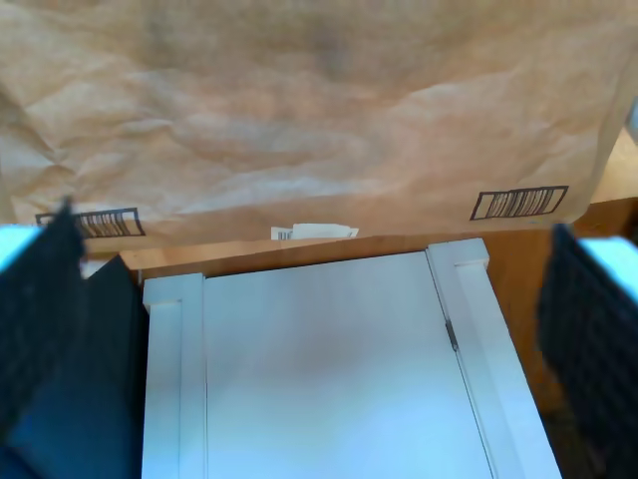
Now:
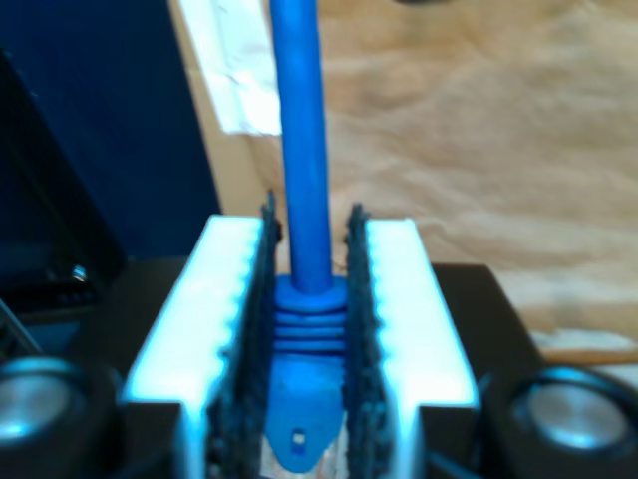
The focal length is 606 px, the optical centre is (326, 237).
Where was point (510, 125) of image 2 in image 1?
[221, 29]
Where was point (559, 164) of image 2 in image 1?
[271, 69]
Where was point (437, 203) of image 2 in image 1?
[162, 105]
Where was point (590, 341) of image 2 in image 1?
[319, 230]
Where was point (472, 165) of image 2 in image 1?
[190, 67]
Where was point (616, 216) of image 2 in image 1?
[326, 118]
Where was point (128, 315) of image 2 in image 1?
on the gripper
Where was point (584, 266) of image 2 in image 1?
[305, 164]
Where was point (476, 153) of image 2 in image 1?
[192, 55]
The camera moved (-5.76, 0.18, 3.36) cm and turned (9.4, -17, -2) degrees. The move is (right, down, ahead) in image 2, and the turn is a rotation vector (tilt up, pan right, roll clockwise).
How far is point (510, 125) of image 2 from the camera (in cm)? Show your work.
Match in image 1: (221, 29)
Lens distortion: small
Corrected for the turn = (221, 29) rotated by (-9.4, 17, 2) degrees = (408, 136)
Shift in x = 408 − 510 = -102 px
Pixels from centre = 408 − 326 = 82 px
Depth = (focal length × move right − pixels from centre × move ahead) ÷ shift = (606 × (-5.76) − 82 × 3.36) ÷ (-102) = (-3490.56 − 275.52) ÷ (-102) = -3766.08 ÷ (-102) = 36.9 cm
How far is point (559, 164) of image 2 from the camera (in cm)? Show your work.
Match in image 1: (271, 69)
Lens distortion: small
Corrected for the turn = (271, 69) rotated by (-9.4, 17, 2) degrees = (456, 172)
Shift in x = 456 − 559 = -103 px
Pixels from centre = 456 − 326 = 130 px
Depth = (focal length × move right − pixels from centre × move ahead) ÷ shift = (606 × (-5.76) − 130 × 3.36) ÷ (-103) = (-3490.56 − 436.8) ÷ (-103) = -3927.36 ÷ (-103) = 38.1 cm
